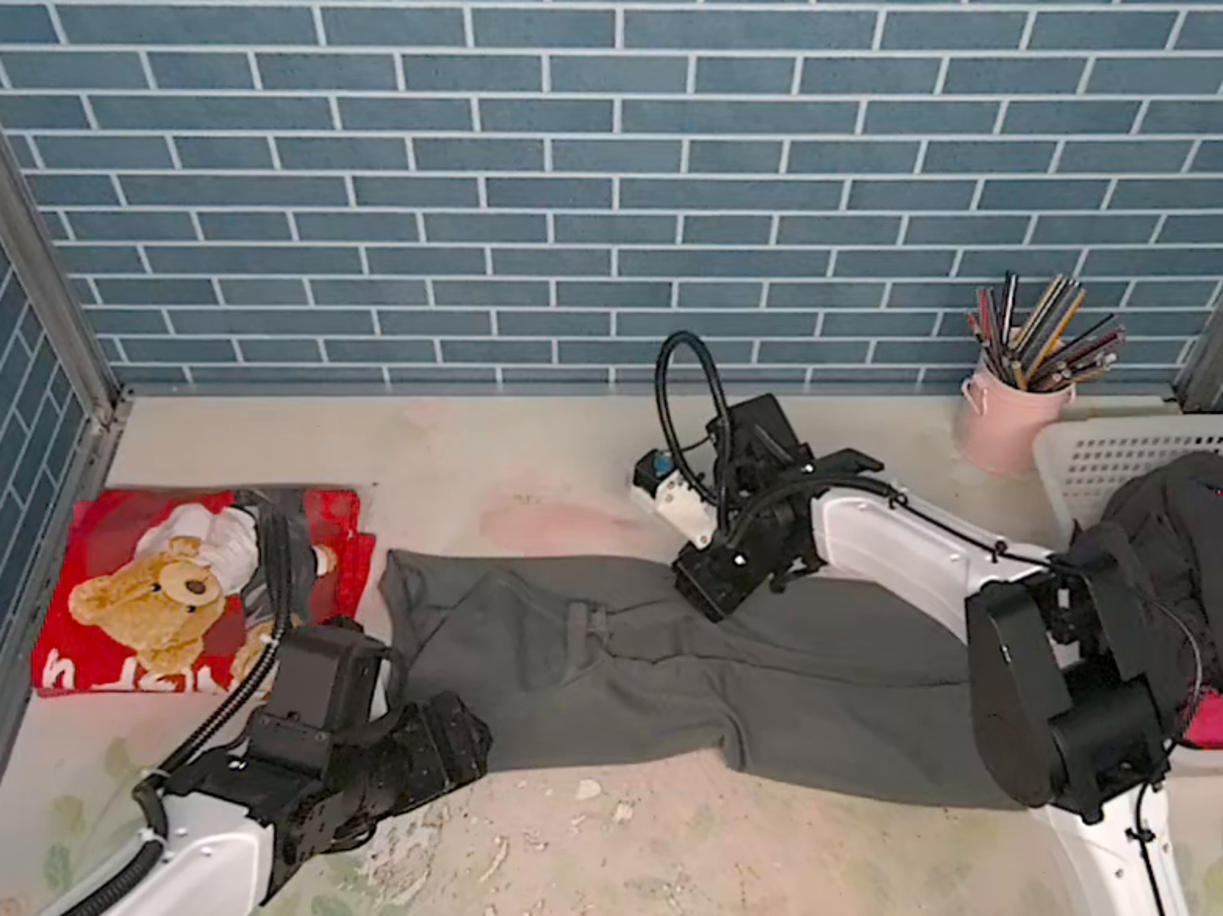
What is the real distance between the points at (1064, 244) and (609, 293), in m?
0.450
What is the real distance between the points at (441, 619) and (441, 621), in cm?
0.8
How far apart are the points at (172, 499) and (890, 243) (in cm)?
72.9
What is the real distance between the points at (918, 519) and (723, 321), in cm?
51.0
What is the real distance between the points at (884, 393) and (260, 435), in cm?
67.1
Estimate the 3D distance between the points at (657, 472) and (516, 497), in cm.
21.3
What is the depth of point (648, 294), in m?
1.169
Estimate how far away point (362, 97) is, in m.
1.000
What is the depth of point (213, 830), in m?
0.584
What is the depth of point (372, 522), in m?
1.121
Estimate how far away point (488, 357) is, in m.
1.241
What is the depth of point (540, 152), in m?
1.051
